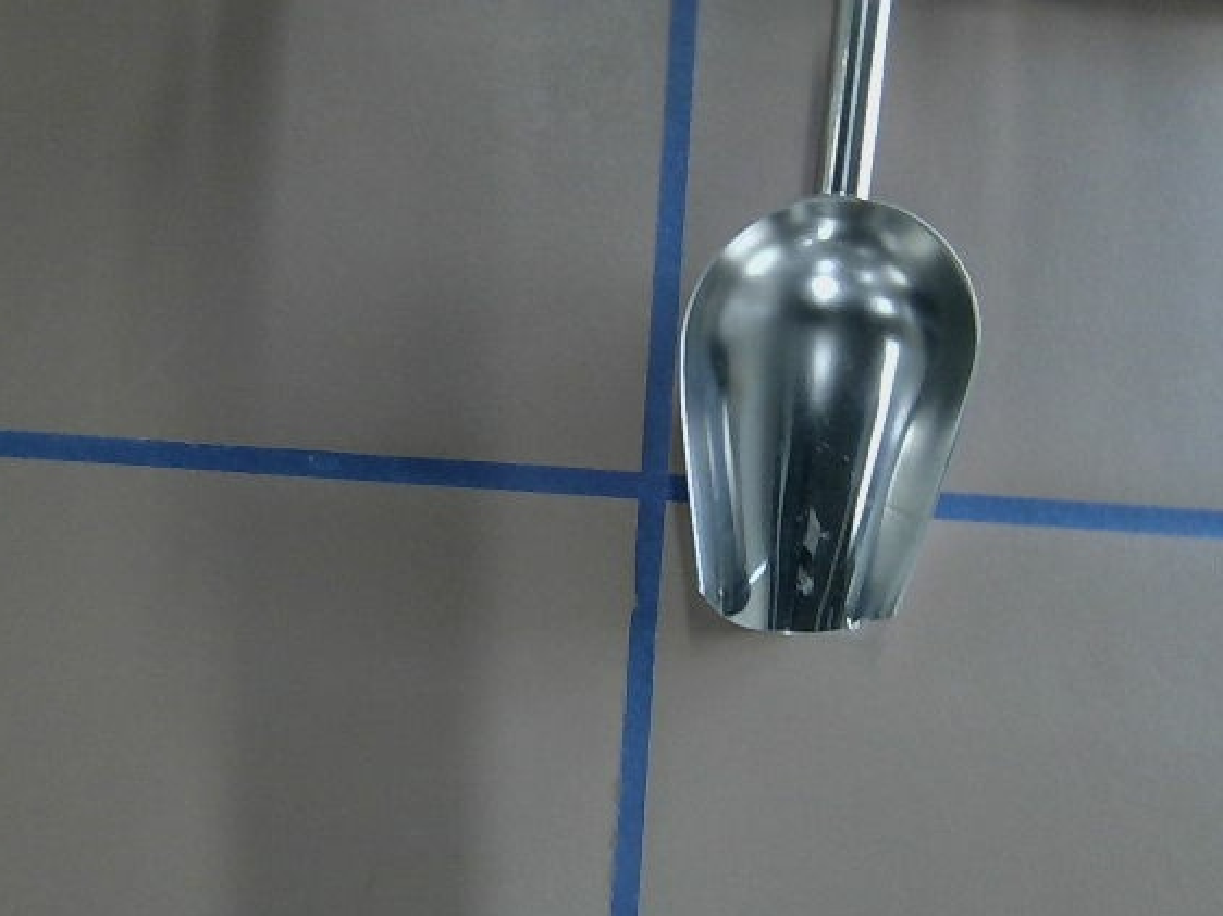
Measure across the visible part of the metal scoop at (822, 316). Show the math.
Physical span ≈ 9.5 cm
Edges: (684, 316), (978, 316)
Apparent span = 978 − 684 = 294 px
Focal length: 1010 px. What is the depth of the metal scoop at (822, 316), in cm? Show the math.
Distance = focal length × physical span / apparent span = 1010 × 9.5 / 294 = 32.6 cm
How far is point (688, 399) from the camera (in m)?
0.34
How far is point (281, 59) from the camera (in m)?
0.38
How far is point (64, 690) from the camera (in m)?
0.37
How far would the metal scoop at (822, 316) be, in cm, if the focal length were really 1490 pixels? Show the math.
Distance = focal length × physical span / apparent span = 1490 × 9.5 / 294 = 48.1 cm
